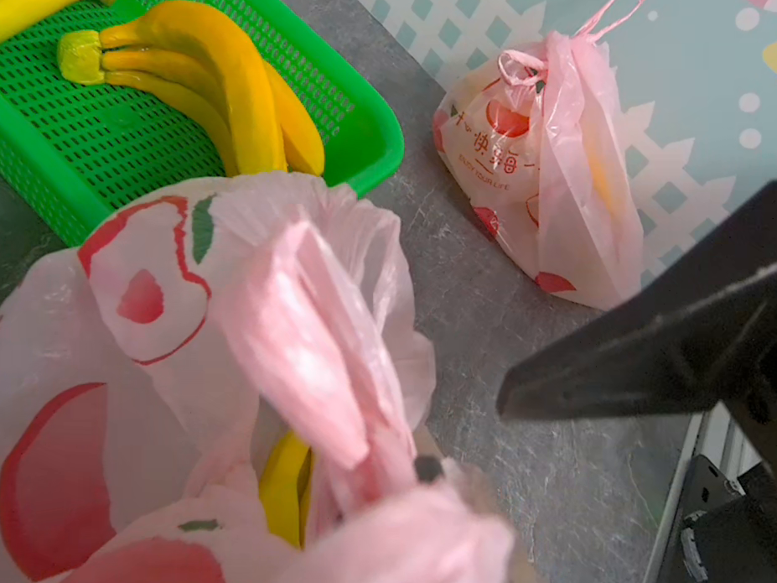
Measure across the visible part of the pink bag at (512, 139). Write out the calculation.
Physical size ≈ 19.1 cm
Endpoints: (434, 137), (620, 143)
Size in pixels = √((620 - 434)² + (143 - 137)²) = 186 px
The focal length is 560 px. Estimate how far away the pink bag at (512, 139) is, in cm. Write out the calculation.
Distance = focal length · physical size / size in pixels = 560 · 19.1 / 186 = 57.5 cm
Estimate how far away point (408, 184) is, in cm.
59.2
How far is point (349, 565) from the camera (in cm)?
7.1
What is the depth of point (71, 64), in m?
0.42
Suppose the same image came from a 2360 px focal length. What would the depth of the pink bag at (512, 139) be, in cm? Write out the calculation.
Distance = focal length · physical size / size in pixels = 2360 · 19.1 / 186 = 242.3 cm
